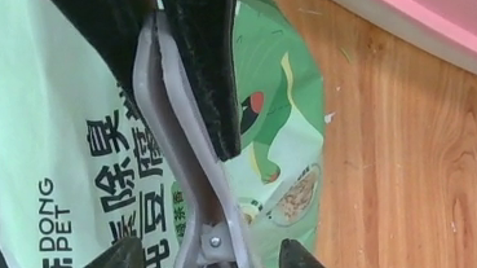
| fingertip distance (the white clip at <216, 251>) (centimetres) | 1.0 |
